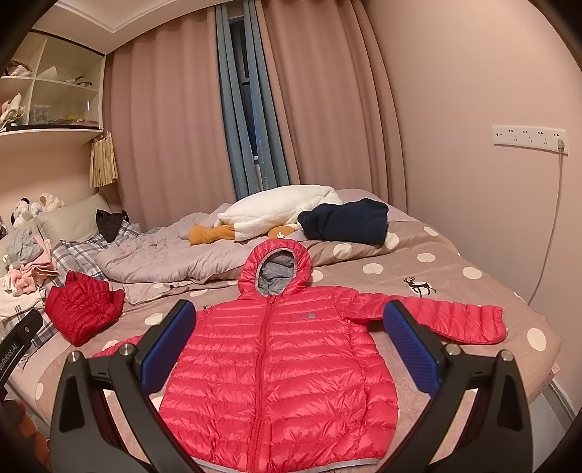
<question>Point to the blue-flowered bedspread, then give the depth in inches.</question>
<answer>I don't see any blue-flowered bedspread in this image.</answer>
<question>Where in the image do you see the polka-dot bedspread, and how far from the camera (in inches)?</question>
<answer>(447, 269), 19 inches</answer>
